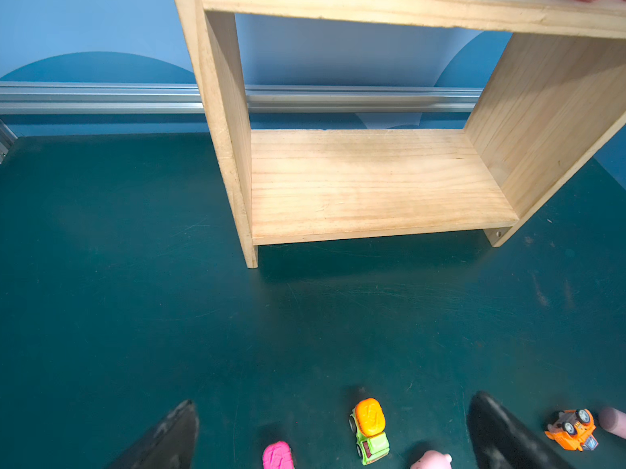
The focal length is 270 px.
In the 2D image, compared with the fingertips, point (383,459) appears lower.
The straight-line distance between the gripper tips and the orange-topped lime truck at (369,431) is 20.2 cm.
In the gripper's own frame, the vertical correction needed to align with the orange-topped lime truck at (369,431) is 17.1 cm down.
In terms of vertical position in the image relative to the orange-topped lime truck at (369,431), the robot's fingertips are further up.
